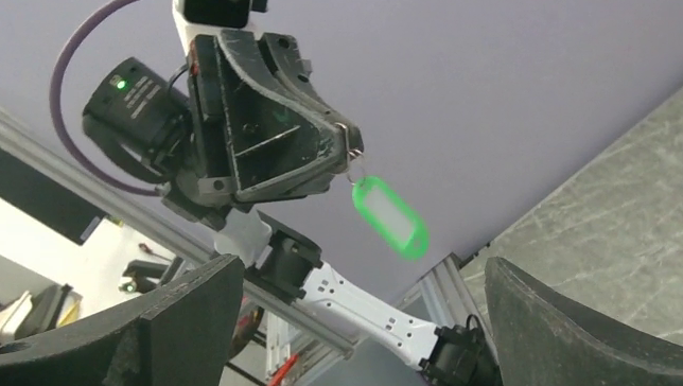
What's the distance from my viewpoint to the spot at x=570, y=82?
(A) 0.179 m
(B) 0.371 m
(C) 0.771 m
C
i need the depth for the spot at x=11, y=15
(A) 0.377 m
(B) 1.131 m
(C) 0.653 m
C
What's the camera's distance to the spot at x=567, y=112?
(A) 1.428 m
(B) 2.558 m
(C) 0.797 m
C
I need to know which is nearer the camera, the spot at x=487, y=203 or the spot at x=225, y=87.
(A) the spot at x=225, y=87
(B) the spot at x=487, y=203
A
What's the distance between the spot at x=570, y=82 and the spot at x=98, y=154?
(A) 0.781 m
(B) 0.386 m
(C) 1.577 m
A
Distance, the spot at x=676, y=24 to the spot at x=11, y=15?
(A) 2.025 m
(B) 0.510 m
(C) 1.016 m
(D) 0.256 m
C
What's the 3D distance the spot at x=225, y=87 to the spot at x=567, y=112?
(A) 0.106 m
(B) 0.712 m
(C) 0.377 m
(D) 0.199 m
B
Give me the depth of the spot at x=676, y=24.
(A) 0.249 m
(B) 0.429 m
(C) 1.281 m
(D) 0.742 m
D
